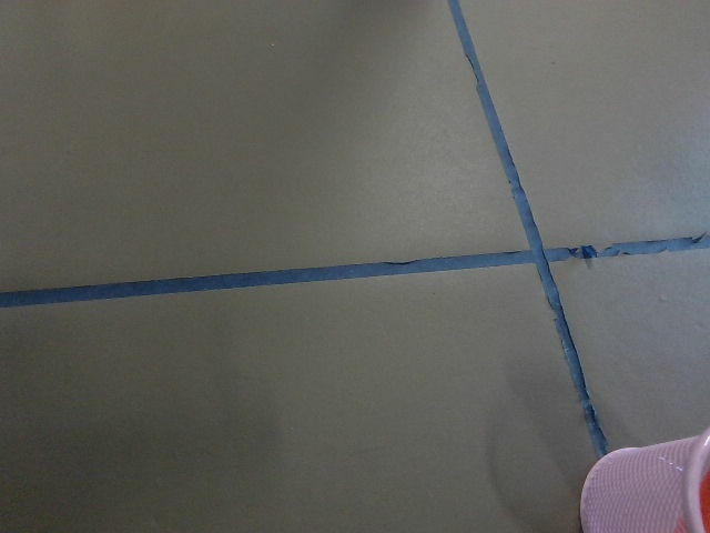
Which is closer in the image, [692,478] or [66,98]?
[692,478]

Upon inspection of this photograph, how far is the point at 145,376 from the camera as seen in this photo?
30.7 centimetres

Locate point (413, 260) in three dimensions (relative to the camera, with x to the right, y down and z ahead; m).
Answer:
(0.040, -0.006, 0.357)

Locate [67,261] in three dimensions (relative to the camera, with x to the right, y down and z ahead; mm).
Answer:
(-187, -5, 334)

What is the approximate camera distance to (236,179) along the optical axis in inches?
14.65

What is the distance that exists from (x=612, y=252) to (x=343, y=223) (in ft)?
0.65

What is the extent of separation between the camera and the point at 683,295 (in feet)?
1.20

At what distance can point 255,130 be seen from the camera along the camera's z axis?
1.288 feet

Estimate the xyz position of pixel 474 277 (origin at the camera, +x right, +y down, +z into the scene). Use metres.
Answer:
(0.082, 0.005, 0.357)

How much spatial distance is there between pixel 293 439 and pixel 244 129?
23.0cm

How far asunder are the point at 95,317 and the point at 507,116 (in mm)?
341

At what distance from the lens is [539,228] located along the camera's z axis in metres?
0.38

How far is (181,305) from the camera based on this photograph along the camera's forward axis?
1.076ft

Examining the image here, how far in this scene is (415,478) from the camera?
0.974ft

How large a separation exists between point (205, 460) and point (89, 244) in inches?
6.35

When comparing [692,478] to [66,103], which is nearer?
[692,478]

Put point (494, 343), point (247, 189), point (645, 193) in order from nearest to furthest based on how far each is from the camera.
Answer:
point (494, 343) → point (247, 189) → point (645, 193)

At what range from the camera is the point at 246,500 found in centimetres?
28.4

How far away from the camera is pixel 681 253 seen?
381 mm

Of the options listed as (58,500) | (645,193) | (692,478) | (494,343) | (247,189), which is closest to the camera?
(692,478)

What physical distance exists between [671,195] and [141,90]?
421 millimetres

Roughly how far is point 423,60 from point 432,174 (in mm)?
119

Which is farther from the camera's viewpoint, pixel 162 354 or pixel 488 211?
pixel 488 211
